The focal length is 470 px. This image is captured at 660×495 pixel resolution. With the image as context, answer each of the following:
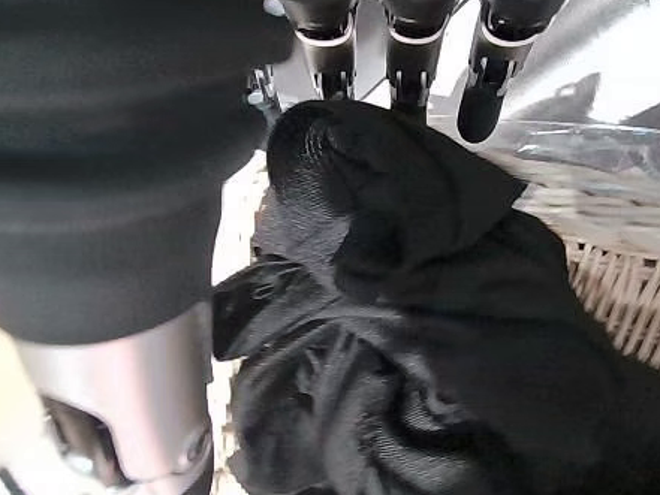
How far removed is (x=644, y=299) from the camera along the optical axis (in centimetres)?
23.2

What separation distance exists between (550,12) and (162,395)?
0.11 metres

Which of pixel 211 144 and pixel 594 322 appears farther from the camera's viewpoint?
pixel 594 322

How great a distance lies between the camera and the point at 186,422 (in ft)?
0.32

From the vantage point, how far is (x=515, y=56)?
119 mm

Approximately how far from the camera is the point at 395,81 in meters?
0.15

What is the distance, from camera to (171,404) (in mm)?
92

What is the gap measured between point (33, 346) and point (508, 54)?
11.9 cm

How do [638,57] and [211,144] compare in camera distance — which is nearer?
[211,144]

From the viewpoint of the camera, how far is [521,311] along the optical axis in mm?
122

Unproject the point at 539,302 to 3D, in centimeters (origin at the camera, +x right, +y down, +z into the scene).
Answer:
(5.5, 1.5, 12.3)

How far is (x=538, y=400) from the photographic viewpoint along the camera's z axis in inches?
4.73

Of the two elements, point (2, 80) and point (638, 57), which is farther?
point (638, 57)

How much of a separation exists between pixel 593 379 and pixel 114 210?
12.2 centimetres

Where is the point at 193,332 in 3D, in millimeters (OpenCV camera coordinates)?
(-25, 16, 87)

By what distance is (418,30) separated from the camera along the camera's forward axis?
117 mm

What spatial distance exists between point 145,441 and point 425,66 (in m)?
0.11
